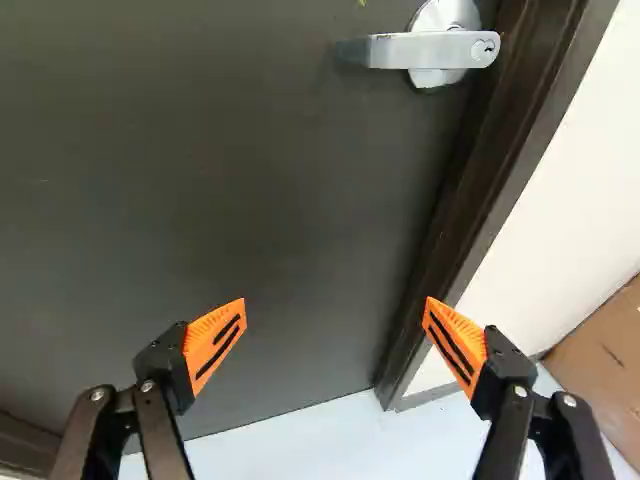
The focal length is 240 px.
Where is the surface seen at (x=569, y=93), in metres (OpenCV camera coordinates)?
(0.240, -0.156, 0.228)

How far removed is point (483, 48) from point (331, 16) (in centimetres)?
14.1

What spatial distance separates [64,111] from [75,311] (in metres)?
0.286

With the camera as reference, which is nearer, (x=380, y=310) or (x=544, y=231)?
(x=544, y=231)

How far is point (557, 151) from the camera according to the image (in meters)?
0.290

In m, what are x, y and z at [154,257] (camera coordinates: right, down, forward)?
(-0.239, 0.011, 0.323)

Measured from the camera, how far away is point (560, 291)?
0.566m

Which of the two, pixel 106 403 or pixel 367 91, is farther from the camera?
pixel 367 91

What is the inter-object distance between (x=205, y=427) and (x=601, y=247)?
1.141 m

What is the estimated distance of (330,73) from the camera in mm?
247

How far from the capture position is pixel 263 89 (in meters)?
0.242

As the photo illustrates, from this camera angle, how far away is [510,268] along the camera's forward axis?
0.433 meters

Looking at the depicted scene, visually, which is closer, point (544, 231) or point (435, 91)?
point (435, 91)

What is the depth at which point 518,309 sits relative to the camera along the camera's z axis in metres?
0.564

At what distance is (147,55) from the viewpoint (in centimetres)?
20.5

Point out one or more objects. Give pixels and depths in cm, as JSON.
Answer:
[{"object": "door", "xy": [231, 191], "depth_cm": 29.6}, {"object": "handle", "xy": [425, 51], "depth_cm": 19.5}]

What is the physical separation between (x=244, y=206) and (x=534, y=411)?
31.8 cm

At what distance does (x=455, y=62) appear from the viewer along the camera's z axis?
20.4 cm
